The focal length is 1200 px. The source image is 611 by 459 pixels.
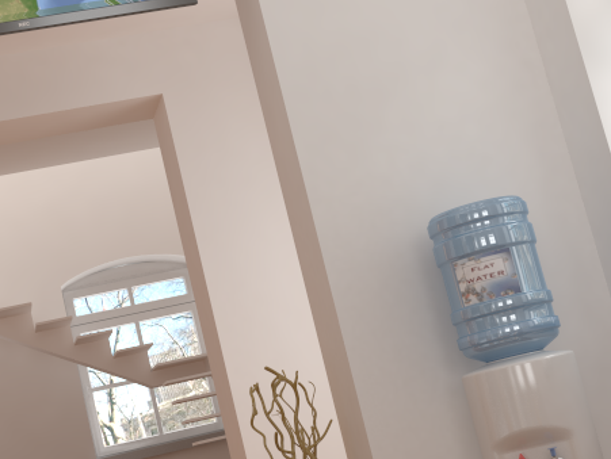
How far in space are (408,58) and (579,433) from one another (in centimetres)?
165

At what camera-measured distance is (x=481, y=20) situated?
5.06 m

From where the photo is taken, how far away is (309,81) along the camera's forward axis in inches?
190

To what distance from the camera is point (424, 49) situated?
4.97 metres

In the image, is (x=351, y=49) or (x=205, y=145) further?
(x=205, y=145)

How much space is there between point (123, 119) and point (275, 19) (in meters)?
2.92

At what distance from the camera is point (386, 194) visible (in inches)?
189

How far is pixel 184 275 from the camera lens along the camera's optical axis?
11.4 metres

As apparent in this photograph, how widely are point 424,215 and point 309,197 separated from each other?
469 millimetres

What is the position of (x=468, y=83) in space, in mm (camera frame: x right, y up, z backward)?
(659, 597, -4983)

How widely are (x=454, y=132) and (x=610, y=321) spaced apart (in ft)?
3.20

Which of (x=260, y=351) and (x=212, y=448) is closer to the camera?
(x=260, y=351)

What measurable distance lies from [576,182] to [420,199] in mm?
671

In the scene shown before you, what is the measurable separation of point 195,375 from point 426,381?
5009 mm

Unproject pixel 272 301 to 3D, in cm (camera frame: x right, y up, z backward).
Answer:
(-19, -43, -712)

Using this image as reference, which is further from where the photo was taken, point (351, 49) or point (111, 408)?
point (111, 408)

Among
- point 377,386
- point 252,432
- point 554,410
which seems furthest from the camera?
point 252,432

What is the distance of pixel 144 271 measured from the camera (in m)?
11.3

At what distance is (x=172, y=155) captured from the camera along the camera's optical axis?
7304mm

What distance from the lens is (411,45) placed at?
496 centimetres

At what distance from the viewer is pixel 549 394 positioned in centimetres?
427

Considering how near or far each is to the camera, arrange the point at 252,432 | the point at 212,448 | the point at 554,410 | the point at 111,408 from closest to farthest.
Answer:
the point at 554,410 → the point at 252,432 → the point at 212,448 → the point at 111,408

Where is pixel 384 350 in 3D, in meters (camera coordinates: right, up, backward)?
(0.30, -0.46, -4.65)
